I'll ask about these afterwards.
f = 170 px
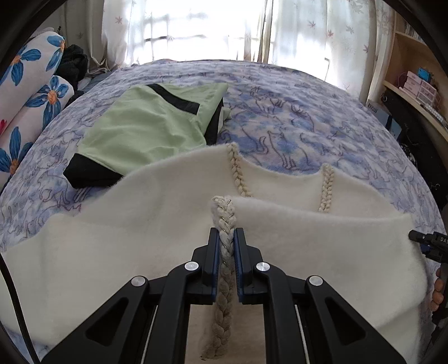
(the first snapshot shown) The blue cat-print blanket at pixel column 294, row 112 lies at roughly 41.2 cm from the camera.
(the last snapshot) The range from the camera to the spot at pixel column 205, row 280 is 7.0 cm.
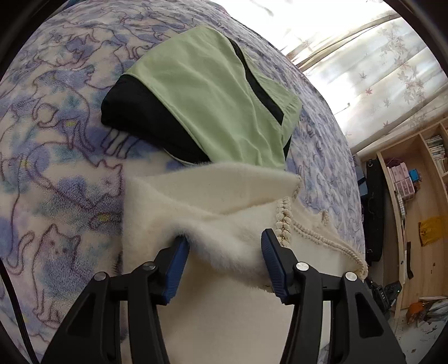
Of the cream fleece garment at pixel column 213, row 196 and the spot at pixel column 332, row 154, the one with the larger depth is the spot at pixel column 332, row 154.
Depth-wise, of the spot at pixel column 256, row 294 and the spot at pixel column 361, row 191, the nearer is the spot at pixel column 256, row 294.
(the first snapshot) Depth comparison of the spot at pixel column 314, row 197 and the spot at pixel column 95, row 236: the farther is the spot at pixel column 314, row 197.
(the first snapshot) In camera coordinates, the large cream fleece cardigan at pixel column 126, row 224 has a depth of 18.1 cm.
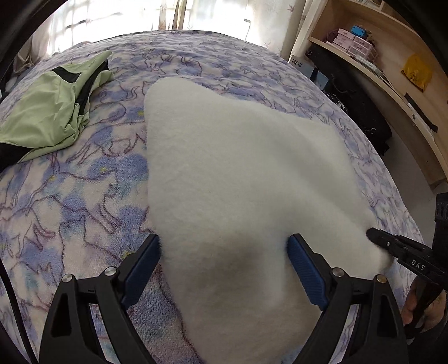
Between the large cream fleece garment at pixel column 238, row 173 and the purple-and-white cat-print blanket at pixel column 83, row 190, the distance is 17.6 cm.
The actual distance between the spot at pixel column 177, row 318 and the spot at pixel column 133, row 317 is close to 4.0 cm.
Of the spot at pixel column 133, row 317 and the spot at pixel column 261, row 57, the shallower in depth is the spot at pixel column 133, row 317.
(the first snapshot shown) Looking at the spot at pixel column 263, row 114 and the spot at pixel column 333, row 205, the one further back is the spot at pixel column 263, row 114.
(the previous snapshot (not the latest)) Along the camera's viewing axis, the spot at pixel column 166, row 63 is 16.9 cm out.
